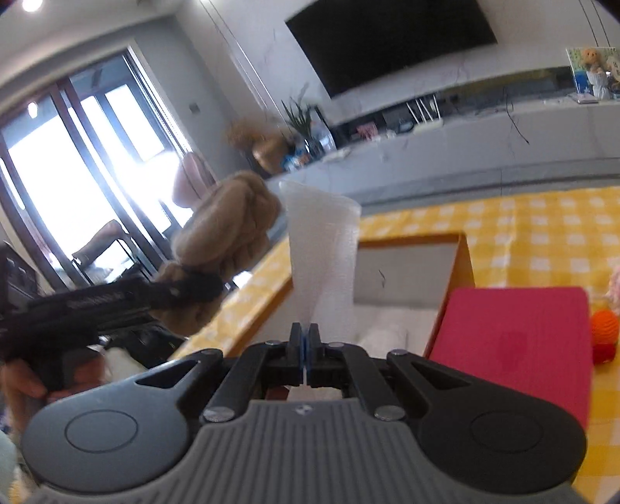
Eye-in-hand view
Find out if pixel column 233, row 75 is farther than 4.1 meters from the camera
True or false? false
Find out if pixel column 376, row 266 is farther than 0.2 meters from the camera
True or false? true
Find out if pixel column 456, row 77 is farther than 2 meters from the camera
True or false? false
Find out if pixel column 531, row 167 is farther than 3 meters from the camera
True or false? false
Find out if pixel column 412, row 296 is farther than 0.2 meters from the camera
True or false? true
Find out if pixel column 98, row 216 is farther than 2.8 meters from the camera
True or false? false
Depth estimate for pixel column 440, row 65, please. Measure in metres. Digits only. 1.29
